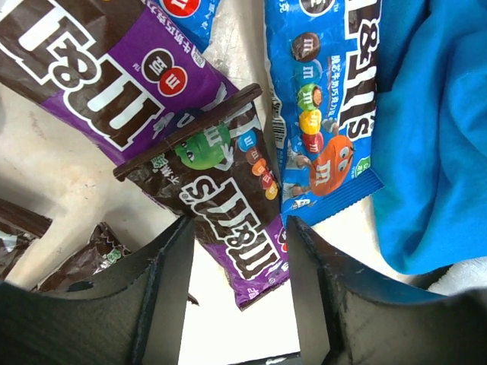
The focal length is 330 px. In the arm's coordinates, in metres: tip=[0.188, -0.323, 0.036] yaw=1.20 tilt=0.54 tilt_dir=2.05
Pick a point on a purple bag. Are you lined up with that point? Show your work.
Purple bag: at (231, 198)
Spot straight below the gripper: (239, 225)
Error right in the image ≈ -0.004 m
Error up in the image ≈ 0.016 m
Image right, in the arm's axes = (cos(yaw), sin(yaw)) = (cos(1.20), sin(1.20)) = (0.362, 0.932)
Image up, in the arm's axes = (-sin(yaw), cos(yaw)) = (-0.932, 0.362)
Move = error right * image right + error up * image up = -0.004 * (0.362, 0.932) + 0.016 * (-0.932, 0.362) = (-0.016, 0.002) m
Target = tip + move = (0.188, -0.323) + (-0.016, 0.002) = (0.172, -0.321) m
Distance to move = sqrt((-0.016)^2 + 0.002^2) = 0.016 m
Lined up (within 0.02 m)? 0.016 < 0.02, so yes
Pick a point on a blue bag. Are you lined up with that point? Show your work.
Blue bag: at (319, 114)
Spot straight below the gripper: (239, 225)
Error right in the image ≈ 0.035 m
Error up in the image ≈ 0.049 m
Image right, in the arm's axes = (cos(yaw), sin(yaw)) = (cos(1.20), sin(1.20)) = (0.362, 0.932)
Image up, in the arm's axes = (-sin(yaw), cos(yaw)) = (-0.932, 0.362)
Move = error right * image right + error up * image up = 0.035 * (0.362, 0.932) + 0.049 * (-0.932, 0.362) = (-0.033, 0.050) m
Target = tip + move = (0.188, -0.323) + (-0.033, 0.050) = (0.155, -0.273) m
Distance to move = sqrt((-0.033)^2 + 0.050^2) = 0.060 m
Lined up (within 0.02 m)? 0.060 >= 0.02, so no
